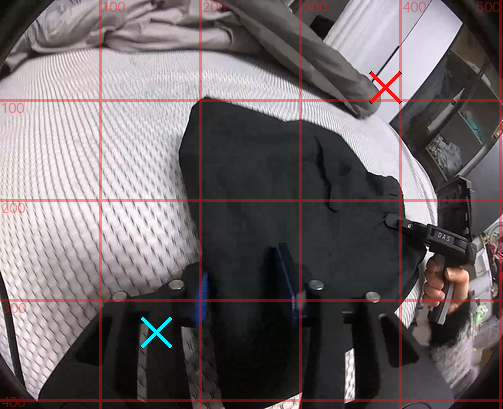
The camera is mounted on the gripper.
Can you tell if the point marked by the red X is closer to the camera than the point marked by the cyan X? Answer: No.
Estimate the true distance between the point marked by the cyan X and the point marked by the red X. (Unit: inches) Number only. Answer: 94.4
